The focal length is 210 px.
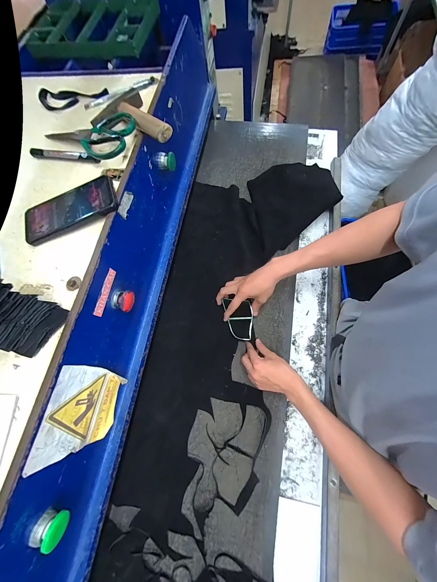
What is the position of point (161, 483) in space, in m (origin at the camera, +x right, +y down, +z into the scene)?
(-0.124, 0.418, 0.465)

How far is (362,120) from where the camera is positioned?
188.9 cm

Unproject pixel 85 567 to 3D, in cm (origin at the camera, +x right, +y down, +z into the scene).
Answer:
(-22.9, 47.7, 37.0)

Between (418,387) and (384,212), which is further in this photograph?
(384,212)

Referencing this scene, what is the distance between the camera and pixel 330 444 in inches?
14.13

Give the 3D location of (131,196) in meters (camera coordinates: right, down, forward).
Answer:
(-0.156, -0.169, 0.385)

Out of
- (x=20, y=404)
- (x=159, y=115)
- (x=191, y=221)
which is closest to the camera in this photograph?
(x=20, y=404)

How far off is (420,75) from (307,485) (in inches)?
64.81

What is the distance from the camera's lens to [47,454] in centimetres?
28.5

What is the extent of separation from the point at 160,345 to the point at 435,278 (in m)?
0.505

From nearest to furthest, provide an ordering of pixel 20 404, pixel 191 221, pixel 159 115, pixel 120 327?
pixel 20 404
pixel 120 327
pixel 159 115
pixel 191 221

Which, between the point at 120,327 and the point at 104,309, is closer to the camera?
the point at 104,309

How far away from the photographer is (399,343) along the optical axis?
10.65 inches

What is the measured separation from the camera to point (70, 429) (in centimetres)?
31.8

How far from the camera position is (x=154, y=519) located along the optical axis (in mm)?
449

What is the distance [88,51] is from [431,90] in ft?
4.359

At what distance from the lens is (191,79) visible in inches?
22.55

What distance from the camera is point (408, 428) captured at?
247 millimetres

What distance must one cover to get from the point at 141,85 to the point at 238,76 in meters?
1.090

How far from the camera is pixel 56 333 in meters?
0.305

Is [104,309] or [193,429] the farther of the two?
[193,429]

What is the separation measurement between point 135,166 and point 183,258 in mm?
284

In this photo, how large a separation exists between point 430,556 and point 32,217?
2.257 ft
